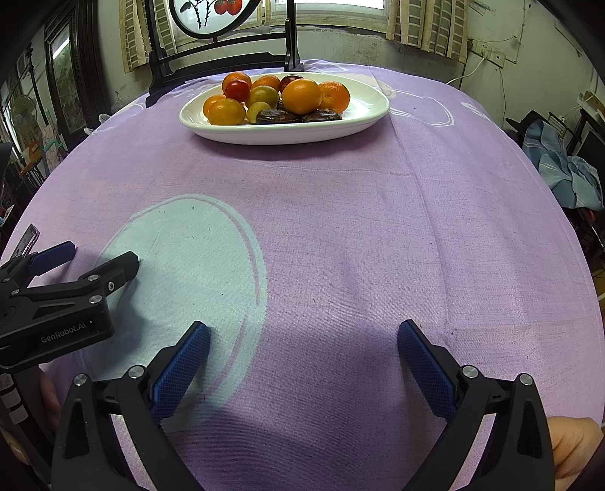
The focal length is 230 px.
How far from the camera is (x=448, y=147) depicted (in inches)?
8.21

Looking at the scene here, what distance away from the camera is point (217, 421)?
0.086 metres

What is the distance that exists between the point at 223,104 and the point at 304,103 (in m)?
0.089

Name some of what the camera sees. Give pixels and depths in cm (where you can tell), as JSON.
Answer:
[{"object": "fruit", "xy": [301, 96], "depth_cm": 17.6}, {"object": "plate", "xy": [363, 113]}, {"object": "table", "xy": [340, 227], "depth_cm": 15.0}]

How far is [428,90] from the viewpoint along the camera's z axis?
329 mm

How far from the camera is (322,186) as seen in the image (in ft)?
0.567

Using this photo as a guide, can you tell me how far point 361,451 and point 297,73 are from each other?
1.500 ft

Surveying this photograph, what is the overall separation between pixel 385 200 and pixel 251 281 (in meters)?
0.112

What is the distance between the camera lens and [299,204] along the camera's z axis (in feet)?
0.529

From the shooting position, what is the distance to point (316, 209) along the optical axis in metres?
0.159

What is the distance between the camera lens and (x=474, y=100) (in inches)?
14.13

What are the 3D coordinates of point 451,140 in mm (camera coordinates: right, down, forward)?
(182, -144, 218)

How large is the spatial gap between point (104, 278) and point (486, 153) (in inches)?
15.59

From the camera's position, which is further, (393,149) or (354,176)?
(393,149)

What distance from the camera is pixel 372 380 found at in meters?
0.097

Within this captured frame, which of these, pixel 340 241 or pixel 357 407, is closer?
pixel 357 407

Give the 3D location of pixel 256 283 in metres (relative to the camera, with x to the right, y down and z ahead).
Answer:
(-0.026, 0.015, 0.127)

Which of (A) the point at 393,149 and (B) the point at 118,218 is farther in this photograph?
(A) the point at 393,149
